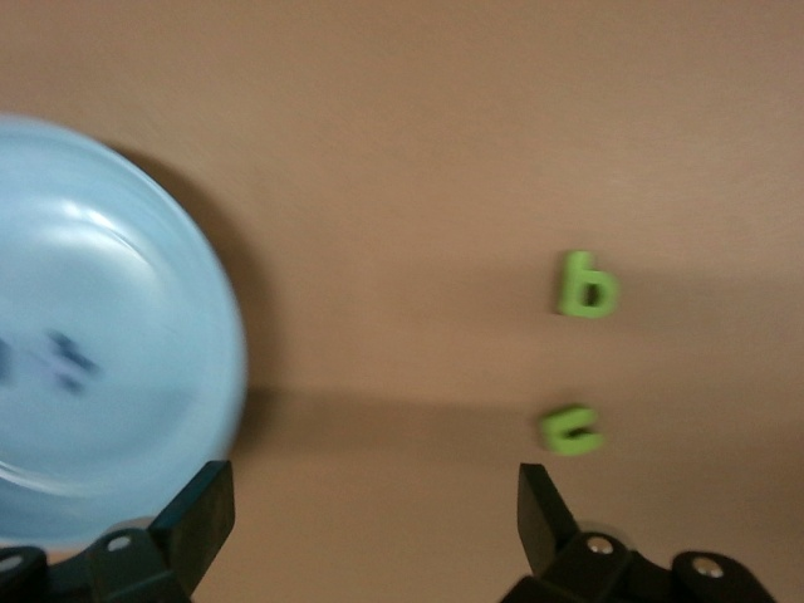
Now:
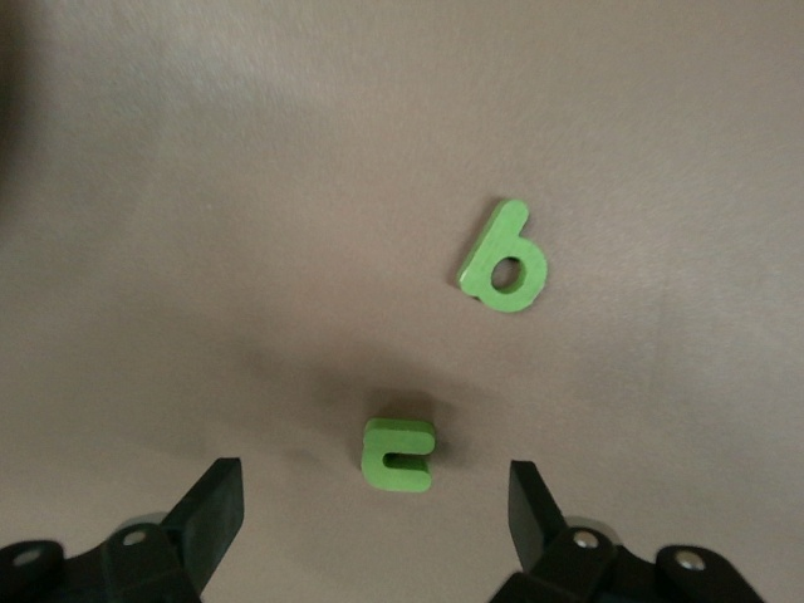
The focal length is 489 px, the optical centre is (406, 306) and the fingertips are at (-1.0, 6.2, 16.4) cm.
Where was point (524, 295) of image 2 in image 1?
[609, 303]
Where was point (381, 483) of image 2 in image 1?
[567, 452]
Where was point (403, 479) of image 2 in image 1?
[580, 443]
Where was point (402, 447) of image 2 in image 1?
[568, 425]
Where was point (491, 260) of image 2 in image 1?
[579, 291]
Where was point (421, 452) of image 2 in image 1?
[583, 423]
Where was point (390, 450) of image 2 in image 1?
[563, 430]
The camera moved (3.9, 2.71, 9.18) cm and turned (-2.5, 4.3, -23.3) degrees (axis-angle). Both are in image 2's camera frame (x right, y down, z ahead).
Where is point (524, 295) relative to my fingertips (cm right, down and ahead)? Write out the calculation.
In image 1: (609, 303)
Lens distortion: small
Corrected for the turn = (609, 303) rotated by (2.5, -4.3, 23.3) degrees = (557, 354)
Parallax in y = 354 − 295 = 59 px
Pixels from centre = 354 − 306 = 48 px
Depth = (focal length × move down − pixels from centre × move ahead) ÷ parallax = (489 × 2.71 − 48 × 9.18) ÷ 59 = (1325.19 − 440.64) ÷ 59 = 884.55 ÷ 59 = 15.0 cm
Right of the camera = (x − centre x) × depth ÷ focal length = (524 − 406) × 15.0 ÷ 489 = 3.6 cm
Down from the camera = (y − centre y) × depth ÷ focal length = (295 − 306) × 15.0 ÷ 489 = -0.3 cm
Offset = (right, down, depth) − fingertips = (3.6, -0.3, 15.0) − (-1.0, 6.2, 16.4) = (4.6, -6.5, -1.4) cm
Is that point where the fingertips would close? no
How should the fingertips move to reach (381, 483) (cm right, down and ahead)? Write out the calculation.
In image 1: (567, 452)
Lens distortion: small
Corrected for the turn = (567, 452) rotated by (2.5, -4.3, 23.3) degrees = (462, 470)
Parallax in x = 462 − 381 = 81 px
Pixels from centre = 462 − 406 = 56 px
Depth = (focal length × move right − pixels from centre × move ahead) ÷ parallax = (489 × 3.9 − 56 × 9.18) ÷ 81 = (1907.1 − 514.08) ÷ 81 = 1393.02 ÷ 81 = 17.2 cm
Right of the camera = (x − centre x) × depth ÷ focal length = (381 − 406) × 17.2 ÷ 489 = -0.9 cm
Down from the camera = (y − centre y) × depth ÷ focal length = (483 − 306) × 17.2 ÷ 489 = 6.2 cm
Offset = (right, down, depth) − fingertips = (-0.9, 6.2, 17.2) − (-1.0, 6.2, 16.4) = (0.1, 0.0, 0.8) cm
Is that point where the fingertips would close? maybe
